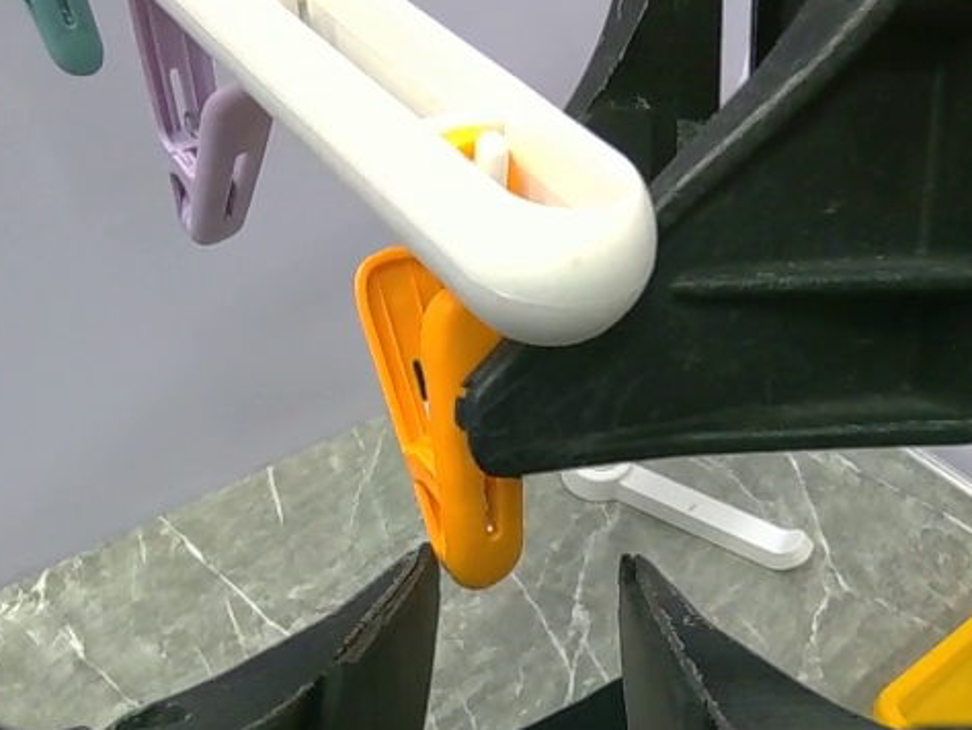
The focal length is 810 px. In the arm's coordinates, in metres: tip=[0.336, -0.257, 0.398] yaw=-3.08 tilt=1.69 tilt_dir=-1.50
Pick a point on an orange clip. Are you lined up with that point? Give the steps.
Orange clip: at (427, 341)
Where the gripper would land if lowered straight down: (527, 570)
Offset right in the picture ≈ -0.017 m
Offset up in the picture ≈ -0.003 m
Picture right, in the arm's axes = (cos(yaw), sin(yaw)) = (cos(-3.08), sin(-3.08)) = (-0.998, -0.062)
Picture up, in the arm's axes = (-sin(yaw), cos(yaw)) = (0.062, -0.998)
Move = offset right × picture right + offset up × picture up = -0.017 × (-0.998, -0.062) + (-0.003) × (0.062, -0.998) = (0.017, 0.004) m
Goal = tip + move = (0.336, -0.257) + (0.017, 0.004) = (0.353, -0.253) m
Distance to move = √(0.017² + 0.004²) = 0.017 m
Lined up (within 0.02 m)? 0.017 < 0.02, so yes
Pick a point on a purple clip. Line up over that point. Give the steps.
Purple clip: at (214, 126)
Where the gripper would land if lowered straight down: (527, 570)
Offset right in the picture ≈ -0.071 m
Offset up in the picture ≈ 0.072 m
Picture right, in the arm's axes = (cos(yaw), sin(yaw)) = (cos(-3.08), sin(-3.08)) = (-0.998, -0.062)
Picture up, in the arm's axes = (-sin(yaw), cos(yaw)) = (0.062, -0.998)
Move = offset right × picture right + offset up × picture up = -0.071 × (-0.998, -0.062) + 0.072 × (0.062, -0.998) = (0.075, -0.067) m
Goal = tip + move = (0.336, -0.257) + (0.075, -0.067) = (0.411, -0.324) m
Distance to move = √(0.075² + (-0.067)²) = 0.101 m
Lined up already (within 0.02 m)? 0.101 ≥ 0.02, so no
